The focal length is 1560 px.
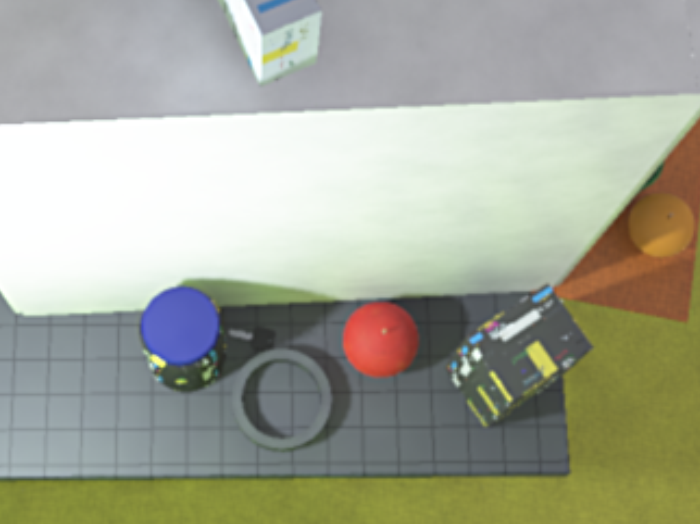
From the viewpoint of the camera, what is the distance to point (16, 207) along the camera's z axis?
1.151 m

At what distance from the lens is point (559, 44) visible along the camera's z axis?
1.007 meters

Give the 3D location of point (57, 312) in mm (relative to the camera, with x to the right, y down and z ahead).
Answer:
(-284, 49, 1512)

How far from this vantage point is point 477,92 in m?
0.996

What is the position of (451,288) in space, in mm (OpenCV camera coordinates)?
(97, 25, 1521)

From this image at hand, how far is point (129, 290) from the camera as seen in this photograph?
144.1 cm

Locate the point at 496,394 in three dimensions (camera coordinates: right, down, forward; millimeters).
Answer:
(129, 116, 1404)

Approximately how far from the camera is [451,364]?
4.922 ft

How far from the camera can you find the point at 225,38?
0.995m

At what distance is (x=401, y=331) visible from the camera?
147.7 centimetres

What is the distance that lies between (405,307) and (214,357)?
229 millimetres

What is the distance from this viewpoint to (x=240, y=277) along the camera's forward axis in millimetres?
1419

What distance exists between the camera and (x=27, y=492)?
2.319 m
